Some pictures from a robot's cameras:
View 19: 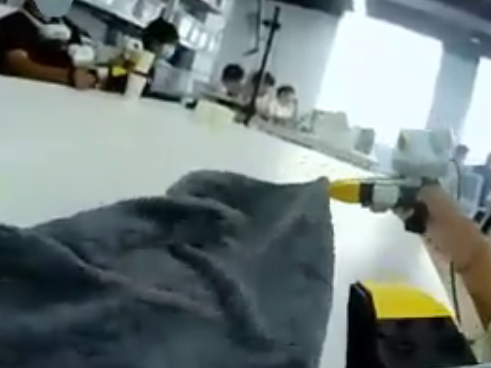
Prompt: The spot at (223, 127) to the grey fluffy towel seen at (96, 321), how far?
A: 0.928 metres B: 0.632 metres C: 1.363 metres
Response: C

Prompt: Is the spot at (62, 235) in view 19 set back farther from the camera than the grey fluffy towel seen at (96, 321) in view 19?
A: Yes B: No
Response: A

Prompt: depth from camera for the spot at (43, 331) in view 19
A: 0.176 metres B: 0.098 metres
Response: A

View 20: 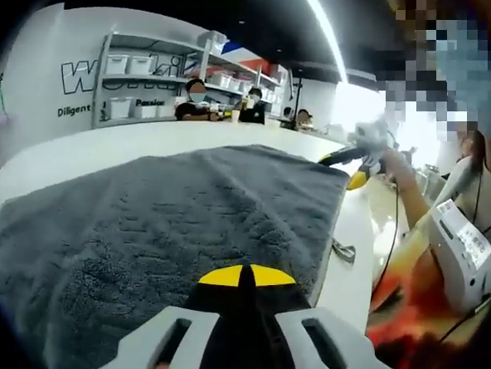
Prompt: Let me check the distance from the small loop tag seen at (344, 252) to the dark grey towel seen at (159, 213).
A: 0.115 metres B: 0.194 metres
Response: B

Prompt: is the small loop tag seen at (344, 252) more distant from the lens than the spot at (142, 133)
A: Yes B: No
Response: B

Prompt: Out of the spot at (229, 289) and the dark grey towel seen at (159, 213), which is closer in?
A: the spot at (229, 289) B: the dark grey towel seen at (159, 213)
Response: A

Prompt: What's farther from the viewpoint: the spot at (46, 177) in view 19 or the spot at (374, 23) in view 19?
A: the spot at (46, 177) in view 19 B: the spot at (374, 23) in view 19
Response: B

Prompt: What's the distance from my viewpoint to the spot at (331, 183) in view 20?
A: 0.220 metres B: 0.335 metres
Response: B

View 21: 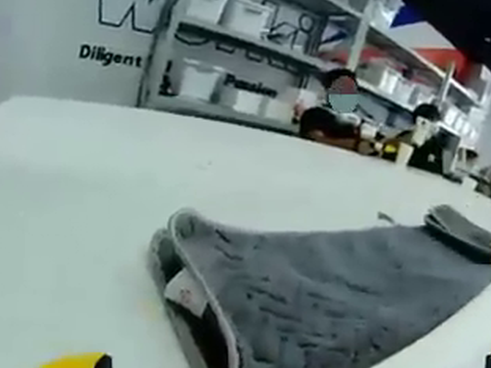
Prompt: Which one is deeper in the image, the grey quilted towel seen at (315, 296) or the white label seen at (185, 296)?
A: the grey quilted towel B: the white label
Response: A

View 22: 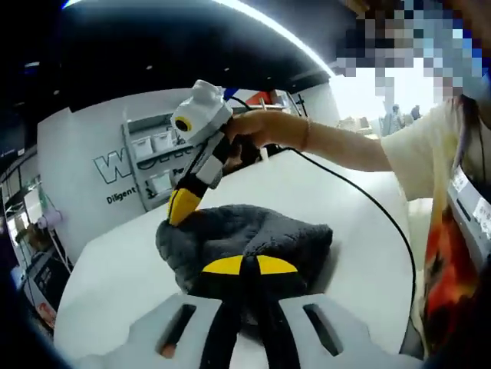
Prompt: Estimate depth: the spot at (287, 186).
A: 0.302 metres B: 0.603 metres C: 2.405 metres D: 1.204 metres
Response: B

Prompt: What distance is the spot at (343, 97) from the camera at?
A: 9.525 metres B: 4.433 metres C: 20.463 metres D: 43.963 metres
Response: B

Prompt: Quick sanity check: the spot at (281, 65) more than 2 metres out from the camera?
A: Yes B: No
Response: A

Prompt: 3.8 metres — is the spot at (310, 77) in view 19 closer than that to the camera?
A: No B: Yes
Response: A

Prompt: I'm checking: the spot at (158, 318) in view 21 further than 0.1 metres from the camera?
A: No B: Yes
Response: B

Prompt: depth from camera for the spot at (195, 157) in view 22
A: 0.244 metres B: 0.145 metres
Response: A

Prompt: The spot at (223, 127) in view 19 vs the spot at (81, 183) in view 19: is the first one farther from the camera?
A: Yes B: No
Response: A

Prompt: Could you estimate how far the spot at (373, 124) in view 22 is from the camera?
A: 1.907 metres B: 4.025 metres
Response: B

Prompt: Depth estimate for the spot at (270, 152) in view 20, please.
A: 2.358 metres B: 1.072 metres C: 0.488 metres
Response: C

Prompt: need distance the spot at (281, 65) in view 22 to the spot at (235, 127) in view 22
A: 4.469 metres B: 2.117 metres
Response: A

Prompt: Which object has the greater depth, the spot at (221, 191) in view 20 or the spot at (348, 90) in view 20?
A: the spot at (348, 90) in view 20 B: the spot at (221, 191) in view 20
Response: A

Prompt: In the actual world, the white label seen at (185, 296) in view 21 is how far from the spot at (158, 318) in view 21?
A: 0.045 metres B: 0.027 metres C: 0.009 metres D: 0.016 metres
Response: B

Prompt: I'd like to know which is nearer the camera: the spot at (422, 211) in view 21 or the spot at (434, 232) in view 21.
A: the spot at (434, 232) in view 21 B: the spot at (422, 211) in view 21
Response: A

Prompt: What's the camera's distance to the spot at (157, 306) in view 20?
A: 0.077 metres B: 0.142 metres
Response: A

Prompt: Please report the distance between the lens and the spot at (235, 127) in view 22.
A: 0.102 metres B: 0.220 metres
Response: B

